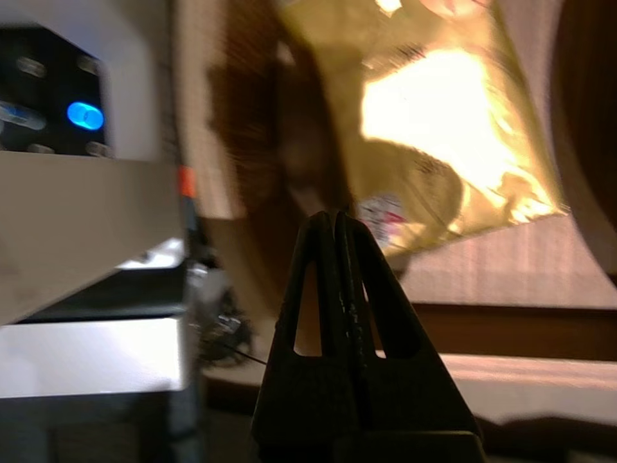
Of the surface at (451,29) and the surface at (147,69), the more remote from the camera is the surface at (147,69).
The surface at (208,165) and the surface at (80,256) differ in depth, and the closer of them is the surface at (80,256).
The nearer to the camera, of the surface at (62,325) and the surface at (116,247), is the surface at (116,247).
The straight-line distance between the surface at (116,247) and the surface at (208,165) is 2.0 inches.
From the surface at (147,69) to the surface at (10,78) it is 4.6 inches.
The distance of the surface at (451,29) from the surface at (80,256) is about 6.9 inches.
